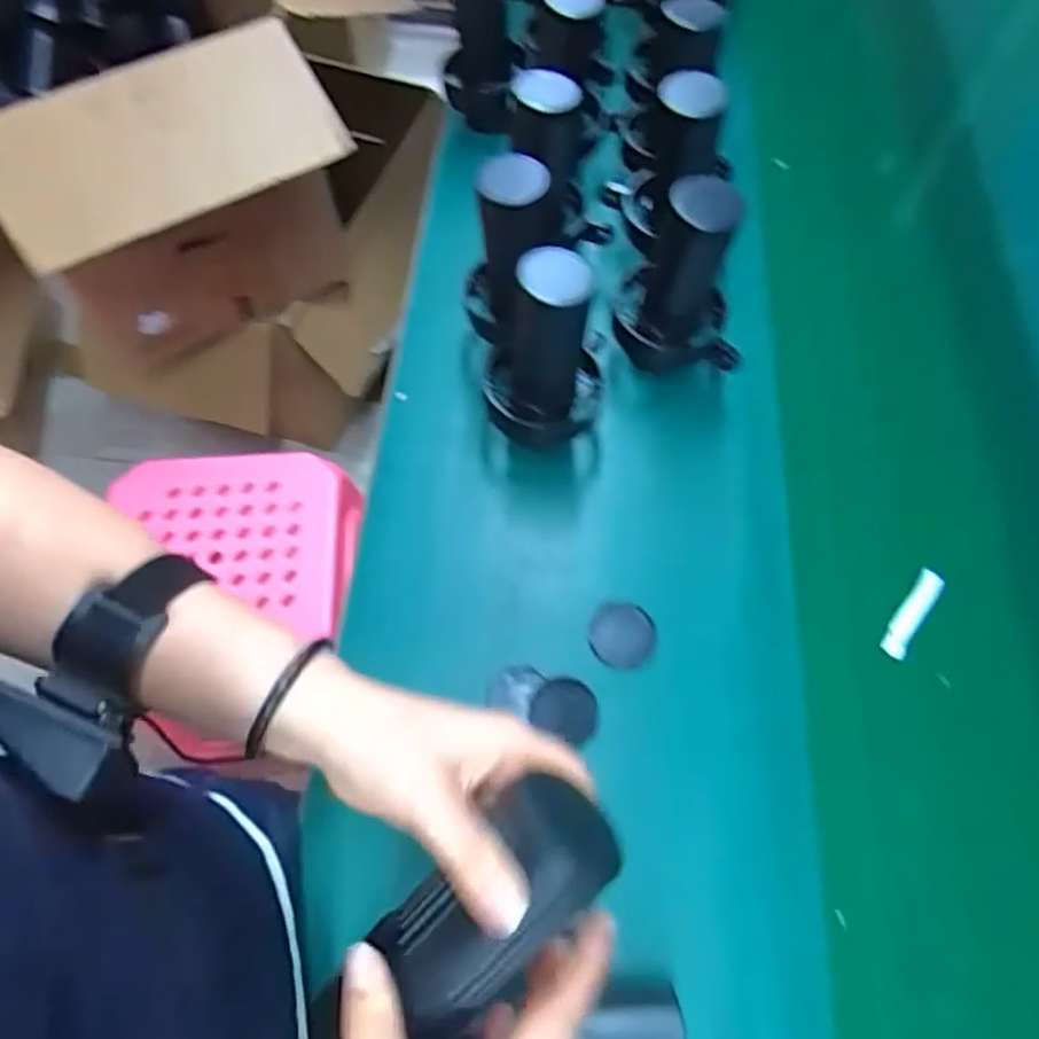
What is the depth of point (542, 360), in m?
0.504
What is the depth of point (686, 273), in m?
0.535
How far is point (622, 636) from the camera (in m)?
0.529
